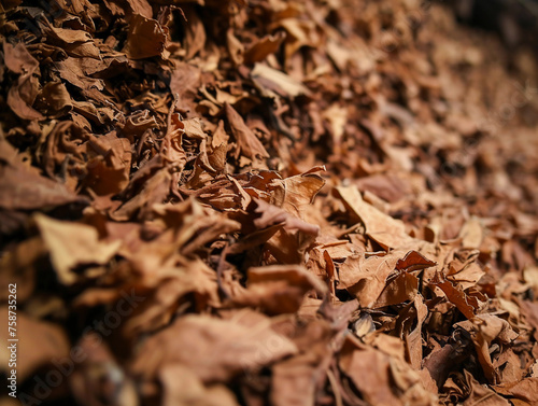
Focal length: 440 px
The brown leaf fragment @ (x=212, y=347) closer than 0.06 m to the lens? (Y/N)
N

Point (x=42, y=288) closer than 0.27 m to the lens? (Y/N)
Y

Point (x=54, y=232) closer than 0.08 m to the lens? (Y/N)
N

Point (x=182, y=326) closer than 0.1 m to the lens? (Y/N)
N

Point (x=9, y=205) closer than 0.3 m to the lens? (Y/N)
Y

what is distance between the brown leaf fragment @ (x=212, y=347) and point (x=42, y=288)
2.5 in

